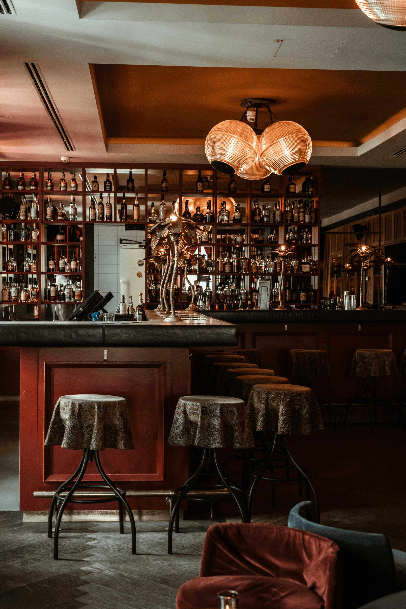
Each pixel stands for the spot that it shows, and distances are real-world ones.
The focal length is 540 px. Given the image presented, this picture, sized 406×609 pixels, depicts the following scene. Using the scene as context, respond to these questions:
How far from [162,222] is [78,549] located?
1943 millimetres

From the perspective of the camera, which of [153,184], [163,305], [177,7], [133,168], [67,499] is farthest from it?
[153,184]

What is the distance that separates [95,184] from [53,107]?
2.23 meters

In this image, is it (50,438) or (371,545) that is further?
(50,438)

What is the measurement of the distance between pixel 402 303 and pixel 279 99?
3.88 m

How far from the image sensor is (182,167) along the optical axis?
23.9ft

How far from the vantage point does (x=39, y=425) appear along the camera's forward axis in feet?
9.52

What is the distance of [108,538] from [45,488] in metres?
0.46

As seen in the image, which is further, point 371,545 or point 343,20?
point 343,20

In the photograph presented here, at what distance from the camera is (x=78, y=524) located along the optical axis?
2.87m

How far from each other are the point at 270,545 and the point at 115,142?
20.4ft

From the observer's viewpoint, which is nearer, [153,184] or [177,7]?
[177,7]

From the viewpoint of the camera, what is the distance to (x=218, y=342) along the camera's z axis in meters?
2.70

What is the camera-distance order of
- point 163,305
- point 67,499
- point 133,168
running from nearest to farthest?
point 67,499
point 163,305
point 133,168

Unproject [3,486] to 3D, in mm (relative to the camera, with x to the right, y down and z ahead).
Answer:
(-1235, 1129, 3346)

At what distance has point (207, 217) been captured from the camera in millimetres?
7391

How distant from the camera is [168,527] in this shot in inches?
101

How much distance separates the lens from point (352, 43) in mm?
3723

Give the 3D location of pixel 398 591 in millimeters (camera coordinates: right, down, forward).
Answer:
(467, 686, 1291)

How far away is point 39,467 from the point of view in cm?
289

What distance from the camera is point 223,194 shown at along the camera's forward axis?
24.3ft

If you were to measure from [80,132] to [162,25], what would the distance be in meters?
2.50

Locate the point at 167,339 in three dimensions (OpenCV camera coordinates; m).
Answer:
(-0.18, 0.18, 2.77)
